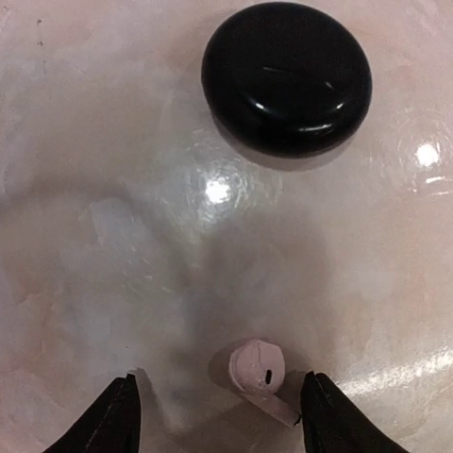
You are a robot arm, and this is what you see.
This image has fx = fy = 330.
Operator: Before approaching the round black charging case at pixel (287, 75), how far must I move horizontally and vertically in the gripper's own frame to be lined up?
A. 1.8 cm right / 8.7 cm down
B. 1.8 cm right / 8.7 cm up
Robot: B
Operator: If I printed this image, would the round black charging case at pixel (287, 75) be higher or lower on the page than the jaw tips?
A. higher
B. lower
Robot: A
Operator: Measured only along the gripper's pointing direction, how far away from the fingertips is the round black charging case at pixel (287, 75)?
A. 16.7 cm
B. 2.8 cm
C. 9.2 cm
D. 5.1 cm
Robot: B
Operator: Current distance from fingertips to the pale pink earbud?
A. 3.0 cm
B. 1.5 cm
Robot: B
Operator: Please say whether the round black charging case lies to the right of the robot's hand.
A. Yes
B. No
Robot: A
